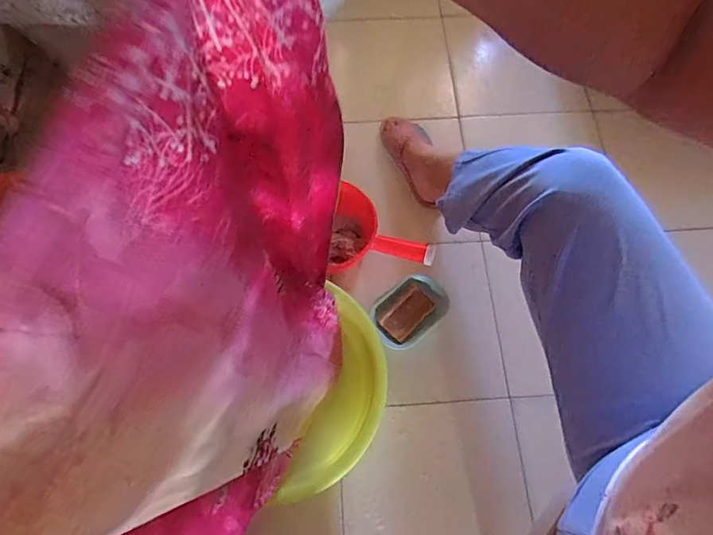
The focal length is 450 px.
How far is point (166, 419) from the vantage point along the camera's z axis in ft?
0.893

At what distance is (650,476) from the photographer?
0.264 metres

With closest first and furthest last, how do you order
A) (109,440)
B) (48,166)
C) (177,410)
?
1. (48,166)
2. (109,440)
3. (177,410)

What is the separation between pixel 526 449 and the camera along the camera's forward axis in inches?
29.65

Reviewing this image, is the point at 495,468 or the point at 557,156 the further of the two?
the point at 495,468

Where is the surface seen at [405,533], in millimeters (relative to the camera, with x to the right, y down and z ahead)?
(76, 414, 705)

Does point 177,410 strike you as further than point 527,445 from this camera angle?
No

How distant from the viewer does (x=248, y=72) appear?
27.8 cm

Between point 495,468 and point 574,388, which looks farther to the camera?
point 495,468

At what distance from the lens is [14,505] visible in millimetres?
178

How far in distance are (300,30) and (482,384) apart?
0.691 m

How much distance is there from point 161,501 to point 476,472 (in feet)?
1.901

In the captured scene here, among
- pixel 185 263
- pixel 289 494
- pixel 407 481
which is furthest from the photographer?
pixel 407 481

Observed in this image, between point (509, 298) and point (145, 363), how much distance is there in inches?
27.16

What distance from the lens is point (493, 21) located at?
268mm

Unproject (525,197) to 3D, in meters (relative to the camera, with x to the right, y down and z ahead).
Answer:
(0.203, -0.084, 0.543)

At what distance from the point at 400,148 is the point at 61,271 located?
0.739 meters

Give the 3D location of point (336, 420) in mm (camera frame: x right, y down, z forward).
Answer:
(-31, 236, 698)

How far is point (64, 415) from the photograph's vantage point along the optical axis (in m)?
0.195

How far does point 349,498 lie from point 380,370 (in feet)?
0.681

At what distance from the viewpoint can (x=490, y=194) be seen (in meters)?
0.633

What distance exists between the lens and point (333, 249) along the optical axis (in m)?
0.829

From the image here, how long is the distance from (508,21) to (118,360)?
0.939 ft
